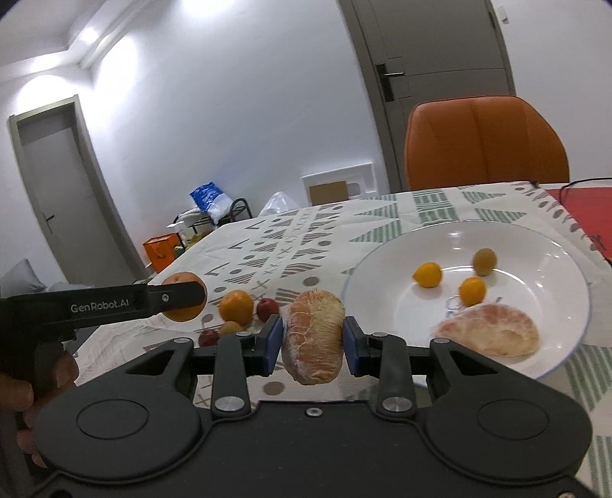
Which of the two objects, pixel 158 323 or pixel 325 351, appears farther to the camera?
pixel 158 323

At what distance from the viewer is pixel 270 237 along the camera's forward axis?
48.7cm

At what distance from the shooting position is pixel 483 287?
201 mm

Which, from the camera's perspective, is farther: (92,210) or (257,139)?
(92,210)

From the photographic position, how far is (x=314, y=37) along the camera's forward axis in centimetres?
131.9

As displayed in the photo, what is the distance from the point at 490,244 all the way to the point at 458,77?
59.12 inches

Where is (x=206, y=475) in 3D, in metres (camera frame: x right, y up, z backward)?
(-0.018, -0.038, -0.035)

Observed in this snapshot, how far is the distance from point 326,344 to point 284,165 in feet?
5.88

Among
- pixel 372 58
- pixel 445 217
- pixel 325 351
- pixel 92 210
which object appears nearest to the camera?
pixel 325 351

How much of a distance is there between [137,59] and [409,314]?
8.612 ft

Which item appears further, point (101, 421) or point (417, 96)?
point (417, 96)

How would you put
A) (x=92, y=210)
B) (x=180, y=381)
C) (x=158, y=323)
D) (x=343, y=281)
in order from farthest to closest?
1. (x=92, y=210)
2. (x=158, y=323)
3. (x=343, y=281)
4. (x=180, y=381)

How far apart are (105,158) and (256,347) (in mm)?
2964

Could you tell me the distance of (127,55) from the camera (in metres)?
1.59

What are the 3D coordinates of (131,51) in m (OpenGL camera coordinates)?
(-1.532, 1.684, -1.562)

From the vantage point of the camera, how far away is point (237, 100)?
164.0cm

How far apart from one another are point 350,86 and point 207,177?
3.996ft

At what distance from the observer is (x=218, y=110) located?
1.70 metres

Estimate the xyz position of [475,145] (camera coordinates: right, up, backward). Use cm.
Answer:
(42.4, 28.2, -62.8)

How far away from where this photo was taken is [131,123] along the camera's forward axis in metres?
1.91

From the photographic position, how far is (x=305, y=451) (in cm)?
4.3

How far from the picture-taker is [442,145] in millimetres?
625

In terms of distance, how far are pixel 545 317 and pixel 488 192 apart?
29.8 centimetres
